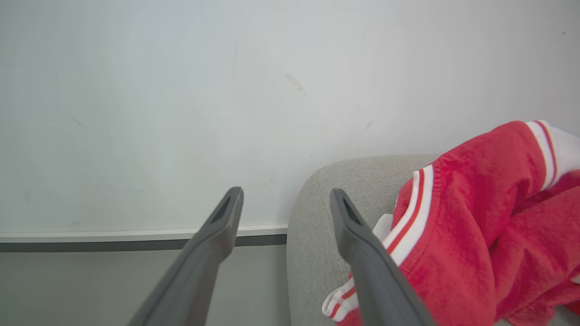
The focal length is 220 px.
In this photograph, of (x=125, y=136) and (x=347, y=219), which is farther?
(x=125, y=136)

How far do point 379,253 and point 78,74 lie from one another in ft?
1.791

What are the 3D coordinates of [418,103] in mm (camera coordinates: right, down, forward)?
(272, -160, 450)

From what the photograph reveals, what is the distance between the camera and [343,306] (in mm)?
154

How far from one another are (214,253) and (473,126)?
622 millimetres

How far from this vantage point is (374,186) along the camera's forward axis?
0.277m

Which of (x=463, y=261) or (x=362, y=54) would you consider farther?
(x=362, y=54)

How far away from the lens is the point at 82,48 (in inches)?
14.05

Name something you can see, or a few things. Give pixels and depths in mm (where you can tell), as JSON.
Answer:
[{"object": "sofa", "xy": [346, 186]}, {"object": "striped garment", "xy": [476, 226], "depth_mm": 133}]

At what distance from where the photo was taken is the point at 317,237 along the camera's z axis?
259 mm

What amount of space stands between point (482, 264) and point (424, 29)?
0.430 m

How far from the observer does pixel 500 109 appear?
46.4cm

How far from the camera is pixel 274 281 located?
1.802 feet

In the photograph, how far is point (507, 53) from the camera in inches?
15.80

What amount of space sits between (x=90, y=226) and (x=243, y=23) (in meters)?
0.617

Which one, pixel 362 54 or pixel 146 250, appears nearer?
pixel 362 54

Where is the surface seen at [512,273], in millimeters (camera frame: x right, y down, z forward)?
(131, 54, 119)

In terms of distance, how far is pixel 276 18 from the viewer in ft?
1.175
